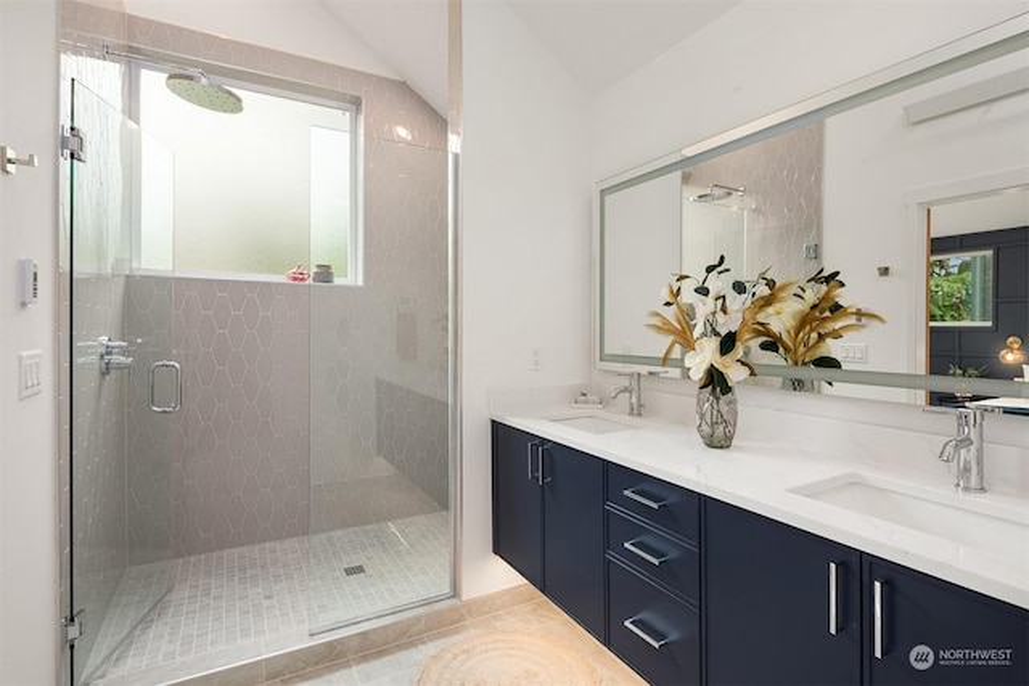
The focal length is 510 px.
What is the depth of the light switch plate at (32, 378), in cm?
142.0
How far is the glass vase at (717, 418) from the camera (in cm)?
168.0
